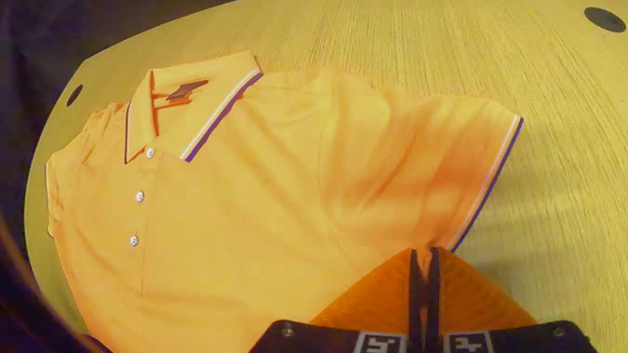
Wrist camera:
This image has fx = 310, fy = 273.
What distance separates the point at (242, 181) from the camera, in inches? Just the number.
7.9
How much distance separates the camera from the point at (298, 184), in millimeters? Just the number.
184
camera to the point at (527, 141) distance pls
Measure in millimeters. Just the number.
138
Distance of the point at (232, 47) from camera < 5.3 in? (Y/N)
N
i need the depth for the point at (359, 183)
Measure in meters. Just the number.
0.168
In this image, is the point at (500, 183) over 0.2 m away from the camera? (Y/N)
N
